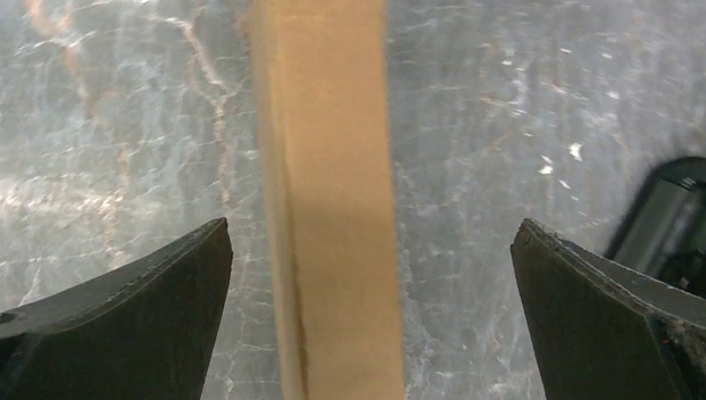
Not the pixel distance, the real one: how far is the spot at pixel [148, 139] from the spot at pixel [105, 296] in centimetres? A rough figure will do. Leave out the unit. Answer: 17
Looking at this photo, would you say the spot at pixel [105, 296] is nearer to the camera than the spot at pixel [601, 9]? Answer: Yes
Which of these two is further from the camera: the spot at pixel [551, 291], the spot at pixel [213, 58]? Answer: spot at pixel [213, 58]
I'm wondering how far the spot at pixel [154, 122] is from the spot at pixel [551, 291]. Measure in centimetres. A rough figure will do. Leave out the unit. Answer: 20
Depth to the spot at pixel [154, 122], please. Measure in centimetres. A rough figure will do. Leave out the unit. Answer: 24
